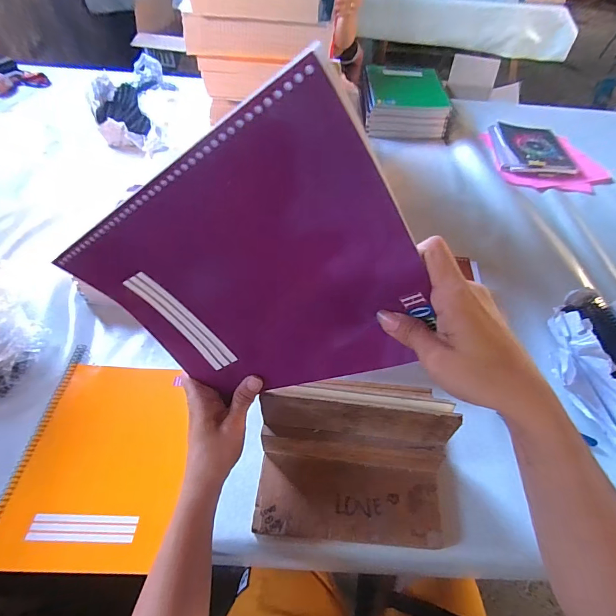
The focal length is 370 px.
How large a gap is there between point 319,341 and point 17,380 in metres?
0.457

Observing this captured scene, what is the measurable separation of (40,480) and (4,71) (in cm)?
115.2

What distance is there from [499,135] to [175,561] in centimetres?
111.1

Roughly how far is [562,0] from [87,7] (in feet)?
7.341

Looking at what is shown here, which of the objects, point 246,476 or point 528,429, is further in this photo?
point 246,476

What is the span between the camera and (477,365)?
214 millimetres

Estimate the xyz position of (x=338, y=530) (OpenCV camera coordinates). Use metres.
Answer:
(0.035, 0.245, 0.381)

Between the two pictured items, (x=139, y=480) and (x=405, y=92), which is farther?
(x=405, y=92)

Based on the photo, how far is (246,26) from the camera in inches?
26.57

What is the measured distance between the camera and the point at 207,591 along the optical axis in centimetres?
32.0

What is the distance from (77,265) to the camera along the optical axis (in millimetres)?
300

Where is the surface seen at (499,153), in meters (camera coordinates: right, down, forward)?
(0.475, -0.371, 0.929)

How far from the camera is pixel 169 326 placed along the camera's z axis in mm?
342

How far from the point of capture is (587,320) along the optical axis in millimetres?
502

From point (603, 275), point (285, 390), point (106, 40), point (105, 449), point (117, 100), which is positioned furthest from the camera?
point (106, 40)

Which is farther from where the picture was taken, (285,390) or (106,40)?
(106,40)

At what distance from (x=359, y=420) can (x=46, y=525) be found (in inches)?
14.42

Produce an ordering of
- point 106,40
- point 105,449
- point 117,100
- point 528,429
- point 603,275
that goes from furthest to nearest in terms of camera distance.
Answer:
point 106,40 > point 117,100 > point 603,275 > point 105,449 > point 528,429

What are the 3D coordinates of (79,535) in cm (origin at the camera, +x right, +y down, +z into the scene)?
(-26.7, 27.0, 42.9)

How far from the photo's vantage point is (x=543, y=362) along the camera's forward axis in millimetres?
523

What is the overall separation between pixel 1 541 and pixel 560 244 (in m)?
0.951

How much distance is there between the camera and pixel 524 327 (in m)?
0.591

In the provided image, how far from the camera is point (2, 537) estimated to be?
396 mm
